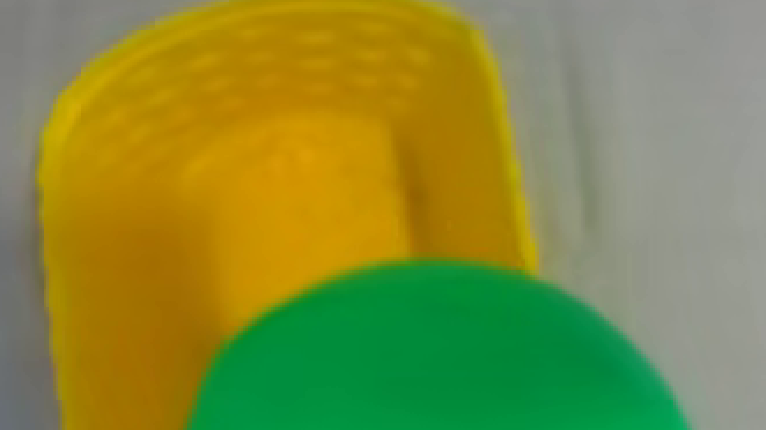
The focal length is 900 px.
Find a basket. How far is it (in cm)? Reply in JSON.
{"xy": [135, 345], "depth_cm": 38.8}
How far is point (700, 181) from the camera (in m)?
0.456
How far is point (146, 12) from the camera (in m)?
0.475
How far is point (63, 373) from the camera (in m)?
0.329
